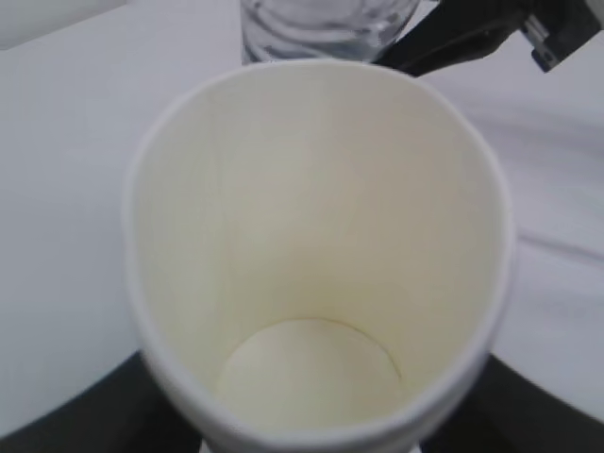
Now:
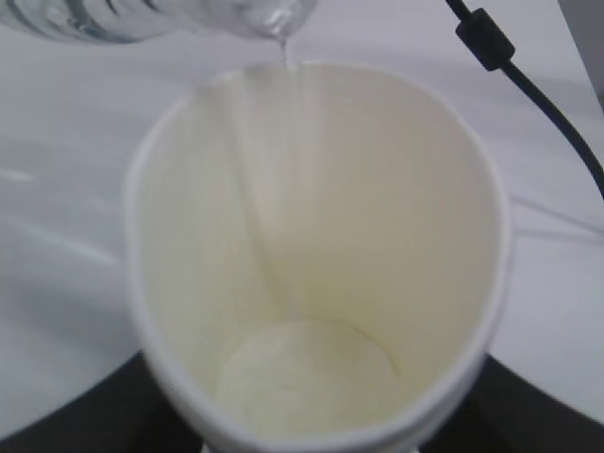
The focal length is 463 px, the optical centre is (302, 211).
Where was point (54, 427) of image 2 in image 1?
on the gripper
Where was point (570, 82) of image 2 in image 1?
out of view
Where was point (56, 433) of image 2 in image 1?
on the gripper
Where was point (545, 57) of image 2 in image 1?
out of view
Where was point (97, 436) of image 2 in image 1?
on the gripper
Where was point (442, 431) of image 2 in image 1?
on the gripper
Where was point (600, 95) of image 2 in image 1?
out of view
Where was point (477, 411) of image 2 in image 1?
on the gripper
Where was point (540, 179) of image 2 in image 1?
out of view
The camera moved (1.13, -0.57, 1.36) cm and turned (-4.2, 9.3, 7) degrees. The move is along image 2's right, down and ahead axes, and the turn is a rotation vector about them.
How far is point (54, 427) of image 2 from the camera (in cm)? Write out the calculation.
Match in image 1: it moves with the camera, so can't triangulate
Depth ≈ 6.7 cm
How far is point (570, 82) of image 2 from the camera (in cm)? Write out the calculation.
Match in image 1: out of view, so can't triangulate
Depth ≈ 36.3 cm
